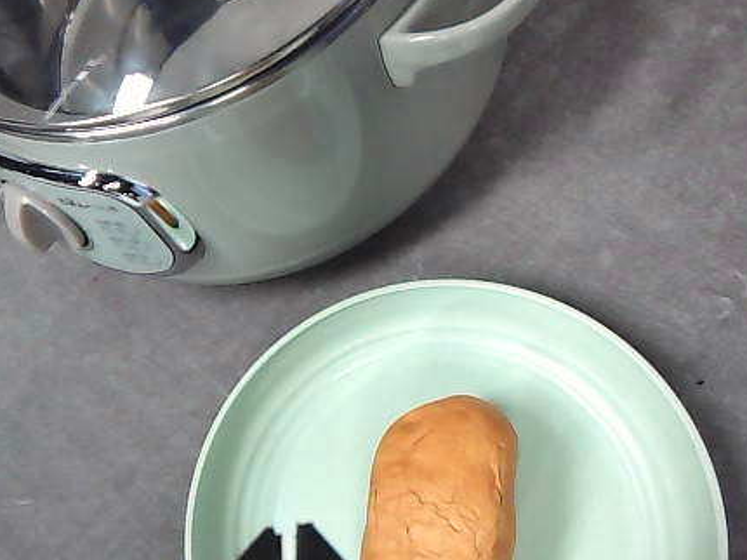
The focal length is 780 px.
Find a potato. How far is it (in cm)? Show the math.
Pixel: (438, 536)
Edge pixels: (368, 511), (515, 530)
Span in pixels = √((515 − 368)² + (530 − 511)²) = 148 px
True span ≈ 5.0 cm
Depth = focal length × true span ÷ span in pixels = 780 × 5.0 ÷ 148 = 26.4 cm
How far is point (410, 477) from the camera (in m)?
0.271
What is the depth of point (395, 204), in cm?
33.1
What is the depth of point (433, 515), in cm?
26.5
